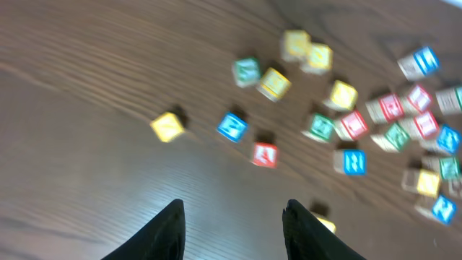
So the gripper opens to 7 cm. Is the yellow block located at [167, 127] too wide for it? No.
In terms of width, is the blue block located at [354, 155] smaller than 1.6 cm? No.
Taking the blue block located at [354, 155] as the reference point, is the yellow block located at [167, 127] to the right or to the left in the picture? Left.
